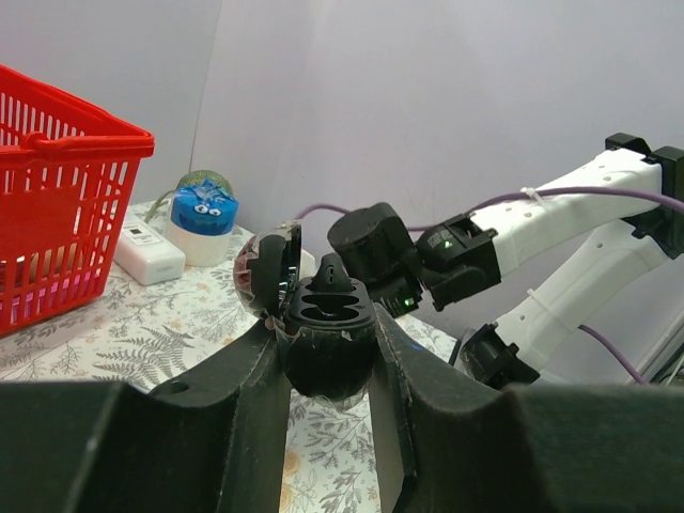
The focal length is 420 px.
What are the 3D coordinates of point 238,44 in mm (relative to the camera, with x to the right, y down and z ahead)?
(-202, -460, 886)

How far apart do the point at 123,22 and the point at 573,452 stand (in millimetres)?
900

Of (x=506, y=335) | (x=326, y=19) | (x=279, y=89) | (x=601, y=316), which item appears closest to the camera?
(x=506, y=335)

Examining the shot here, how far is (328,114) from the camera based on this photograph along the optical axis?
0.841 m

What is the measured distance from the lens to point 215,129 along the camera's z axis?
0.968m

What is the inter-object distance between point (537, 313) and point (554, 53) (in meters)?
0.434

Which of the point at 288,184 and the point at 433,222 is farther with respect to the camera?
the point at 288,184

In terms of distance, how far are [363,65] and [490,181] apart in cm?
31.9

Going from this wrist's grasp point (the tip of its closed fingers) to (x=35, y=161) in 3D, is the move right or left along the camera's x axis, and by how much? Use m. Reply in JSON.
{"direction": "left", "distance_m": 0.271}

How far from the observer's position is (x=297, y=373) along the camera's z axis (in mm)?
104

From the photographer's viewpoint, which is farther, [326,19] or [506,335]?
[326,19]

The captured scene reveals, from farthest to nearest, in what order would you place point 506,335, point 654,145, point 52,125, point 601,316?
point 601,316 → point 654,145 → point 52,125 → point 506,335

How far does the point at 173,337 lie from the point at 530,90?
0.672m

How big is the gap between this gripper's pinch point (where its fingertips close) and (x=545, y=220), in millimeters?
339

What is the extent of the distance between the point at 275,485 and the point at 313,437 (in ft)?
1.389

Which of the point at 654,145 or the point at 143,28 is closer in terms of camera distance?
the point at 654,145

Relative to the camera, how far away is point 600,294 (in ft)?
1.533

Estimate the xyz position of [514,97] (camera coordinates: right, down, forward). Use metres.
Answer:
(0.303, -0.272, 0.695)

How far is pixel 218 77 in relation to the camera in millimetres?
928

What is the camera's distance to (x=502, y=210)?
42.8 centimetres

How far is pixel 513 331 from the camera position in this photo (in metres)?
0.509

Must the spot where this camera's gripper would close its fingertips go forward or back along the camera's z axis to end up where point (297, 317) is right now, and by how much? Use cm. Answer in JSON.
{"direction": "back", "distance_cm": 4.1}

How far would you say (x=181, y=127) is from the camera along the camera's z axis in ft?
3.092

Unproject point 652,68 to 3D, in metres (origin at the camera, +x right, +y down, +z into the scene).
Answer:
(0.469, -0.281, 0.609)

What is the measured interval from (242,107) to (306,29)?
0.709 feet

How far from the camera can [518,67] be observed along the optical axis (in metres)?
0.681

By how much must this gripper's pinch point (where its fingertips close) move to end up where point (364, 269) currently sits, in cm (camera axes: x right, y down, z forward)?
(3.1, -0.9, 25.3)
